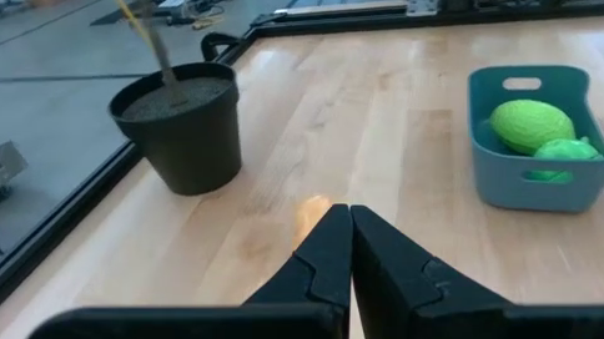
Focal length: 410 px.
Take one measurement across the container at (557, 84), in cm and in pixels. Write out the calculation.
Real size ≈ 11.0 cm
Edge pixels: (471, 138), (603, 138)
Size in the image = 603 − 471 = 132 px
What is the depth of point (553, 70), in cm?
38.7
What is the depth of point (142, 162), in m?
0.468
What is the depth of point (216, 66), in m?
0.419
